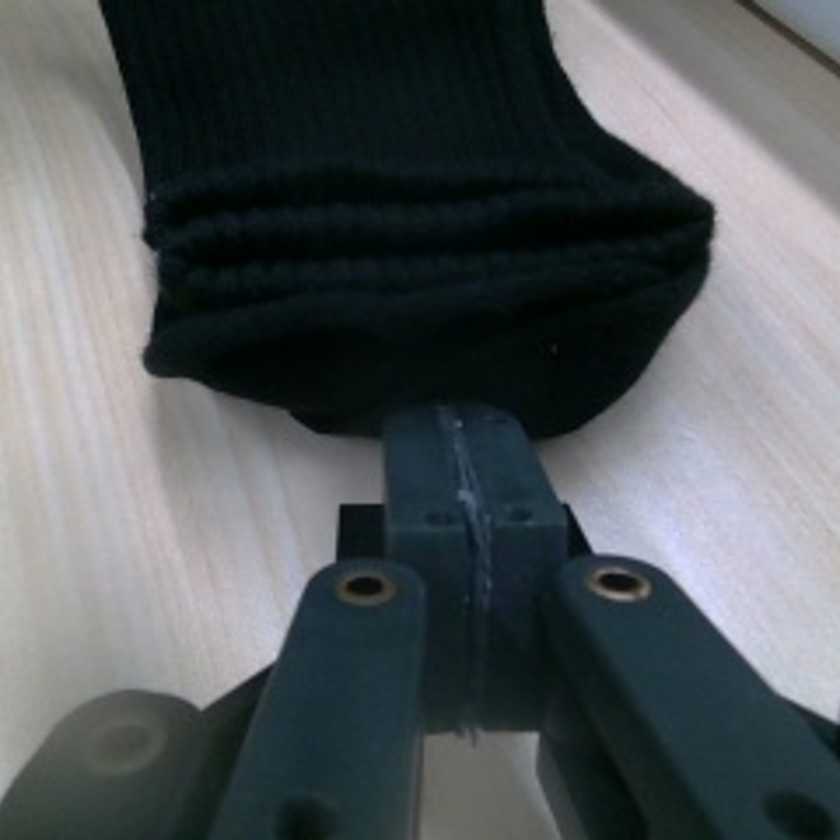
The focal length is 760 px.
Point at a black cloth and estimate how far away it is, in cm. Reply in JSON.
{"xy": [425, 246], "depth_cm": 11.8}
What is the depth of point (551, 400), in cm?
10.0
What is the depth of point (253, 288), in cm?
9.8
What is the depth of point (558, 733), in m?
0.070
